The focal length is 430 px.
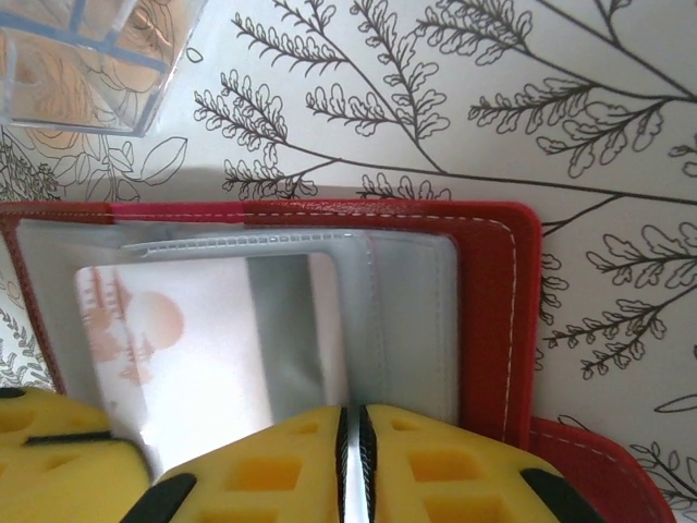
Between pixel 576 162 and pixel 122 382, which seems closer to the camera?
pixel 576 162

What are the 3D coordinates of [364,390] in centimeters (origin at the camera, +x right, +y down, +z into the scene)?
(0.3, 2.7, 8.8)

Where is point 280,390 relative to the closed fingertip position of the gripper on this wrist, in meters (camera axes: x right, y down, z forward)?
(-0.017, -0.007, 0.000)

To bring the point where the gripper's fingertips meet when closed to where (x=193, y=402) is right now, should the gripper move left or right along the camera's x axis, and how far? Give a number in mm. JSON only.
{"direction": "left", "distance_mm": 38}

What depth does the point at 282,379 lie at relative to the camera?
0.092 metres

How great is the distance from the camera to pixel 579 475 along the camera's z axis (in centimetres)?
7.7

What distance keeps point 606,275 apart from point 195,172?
3.45 inches

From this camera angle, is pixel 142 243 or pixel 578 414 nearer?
pixel 578 414

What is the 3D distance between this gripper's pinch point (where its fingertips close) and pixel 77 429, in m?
0.065

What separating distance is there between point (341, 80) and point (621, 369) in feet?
0.229

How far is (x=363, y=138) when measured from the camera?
7.9cm

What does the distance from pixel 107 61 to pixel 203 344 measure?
0.073 m

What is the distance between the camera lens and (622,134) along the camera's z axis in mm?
60

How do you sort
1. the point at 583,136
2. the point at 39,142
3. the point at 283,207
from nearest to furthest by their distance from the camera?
the point at 583,136 < the point at 283,207 < the point at 39,142

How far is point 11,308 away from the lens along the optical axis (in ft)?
0.561

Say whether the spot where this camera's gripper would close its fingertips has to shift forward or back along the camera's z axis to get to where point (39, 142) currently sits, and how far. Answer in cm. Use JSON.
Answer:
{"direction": "forward", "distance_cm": 3.3}

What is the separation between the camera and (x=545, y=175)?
0.218 ft

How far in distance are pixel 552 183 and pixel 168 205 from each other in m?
0.082

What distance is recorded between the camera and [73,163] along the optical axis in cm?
12.2

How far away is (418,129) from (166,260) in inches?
2.27

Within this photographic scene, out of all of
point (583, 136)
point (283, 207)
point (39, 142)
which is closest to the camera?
point (583, 136)

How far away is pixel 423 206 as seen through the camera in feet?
0.244

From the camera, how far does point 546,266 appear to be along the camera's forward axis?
0.071 meters

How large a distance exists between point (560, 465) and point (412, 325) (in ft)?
0.126

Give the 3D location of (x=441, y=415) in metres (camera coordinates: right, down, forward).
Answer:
(0.017, 0.030, 0.082)

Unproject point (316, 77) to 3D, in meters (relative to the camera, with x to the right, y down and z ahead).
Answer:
(-0.007, -0.034, 0.079)

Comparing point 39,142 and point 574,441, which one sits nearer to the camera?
point 574,441
